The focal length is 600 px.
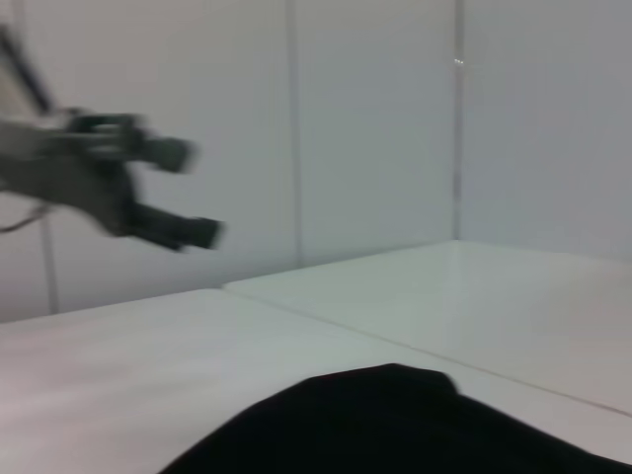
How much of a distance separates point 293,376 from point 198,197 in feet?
1.48

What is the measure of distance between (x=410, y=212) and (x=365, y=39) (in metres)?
0.33

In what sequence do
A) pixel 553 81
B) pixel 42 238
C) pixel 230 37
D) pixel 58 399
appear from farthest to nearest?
pixel 553 81 > pixel 230 37 > pixel 42 238 > pixel 58 399

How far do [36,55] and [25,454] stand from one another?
0.54 metres

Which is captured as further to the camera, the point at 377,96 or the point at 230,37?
the point at 377,96

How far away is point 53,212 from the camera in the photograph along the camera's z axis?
79.1 cm

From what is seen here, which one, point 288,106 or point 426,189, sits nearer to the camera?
point 288,106

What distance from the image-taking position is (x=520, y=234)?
114.1 cm

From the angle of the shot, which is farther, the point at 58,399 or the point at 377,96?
the point at 377,96

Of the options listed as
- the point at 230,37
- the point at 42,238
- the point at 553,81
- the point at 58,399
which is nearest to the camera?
the point at 58,399

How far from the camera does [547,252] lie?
43.68 inches

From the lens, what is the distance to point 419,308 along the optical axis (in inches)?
29.35

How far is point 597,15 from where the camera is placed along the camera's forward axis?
98.4 centimetres

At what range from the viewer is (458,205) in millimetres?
1236

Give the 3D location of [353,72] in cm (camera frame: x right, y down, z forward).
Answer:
(5.5, -29.1, 104.9)

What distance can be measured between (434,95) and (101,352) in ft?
2.69

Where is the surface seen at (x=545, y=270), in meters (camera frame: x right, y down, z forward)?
(0.358, 0.050, 0.963)

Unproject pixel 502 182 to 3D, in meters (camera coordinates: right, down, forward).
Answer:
(0.347, -0.109, 1.155)

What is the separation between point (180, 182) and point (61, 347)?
335 mm

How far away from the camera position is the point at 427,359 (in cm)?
56.7

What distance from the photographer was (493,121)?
115.2cm

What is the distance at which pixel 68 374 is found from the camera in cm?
54.0

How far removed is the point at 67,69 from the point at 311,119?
38.8 cm
